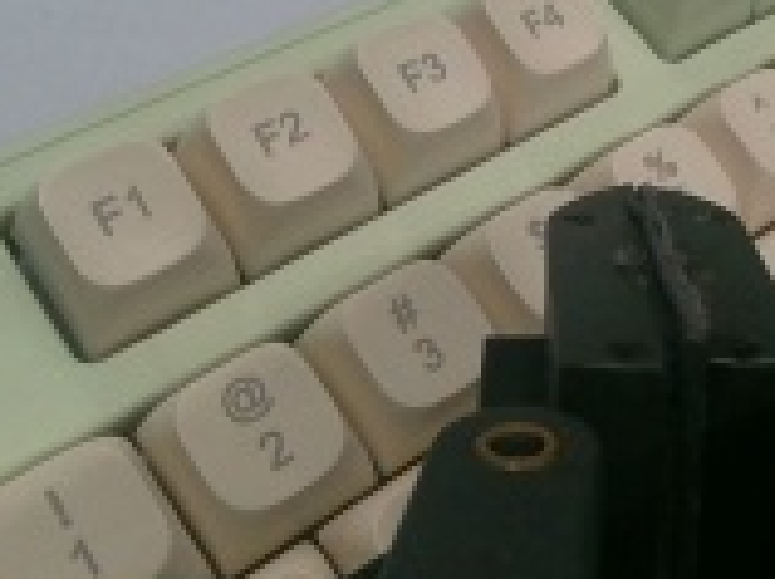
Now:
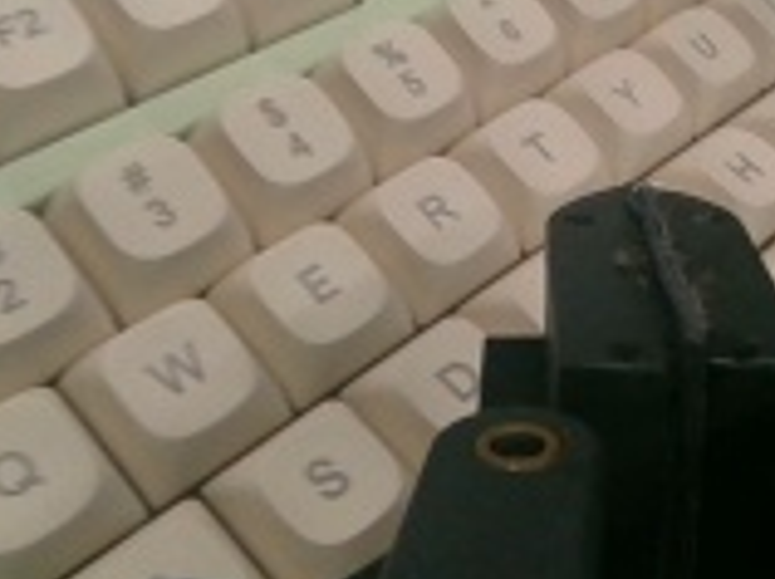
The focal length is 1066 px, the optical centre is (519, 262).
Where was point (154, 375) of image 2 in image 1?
hidden
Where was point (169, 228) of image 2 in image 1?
[437, 371]
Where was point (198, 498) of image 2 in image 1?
out of view
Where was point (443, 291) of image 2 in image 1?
hidden
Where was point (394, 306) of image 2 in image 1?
hidden
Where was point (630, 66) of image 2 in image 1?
out of view
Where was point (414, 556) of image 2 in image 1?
on the gripper
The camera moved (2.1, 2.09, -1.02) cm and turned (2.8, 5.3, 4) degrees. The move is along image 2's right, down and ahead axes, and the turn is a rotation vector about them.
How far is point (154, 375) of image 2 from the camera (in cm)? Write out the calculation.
In image 1: hidden, so can't triangulate
Estimated depth: about 10.8 cm
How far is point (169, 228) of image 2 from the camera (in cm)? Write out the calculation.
In image 1: (437, 371)
Lens distortion: small
Without the rotation = (437, 371) rotated by (-2.8, -5.3, -4) degrees = (346, 435)
Shift in y = 435 - 228 = 207 px
Pixels from centre = 435 - 262 = 173 px
Depth = (focal length * move down - pixels from centre * move ahead) / shift = (1066 * 2.09 - 173 * (-1.02)) / 207 = (2227.94 - (-176.46)) / 207 = 2404.4 / 207 = 11.6 cm
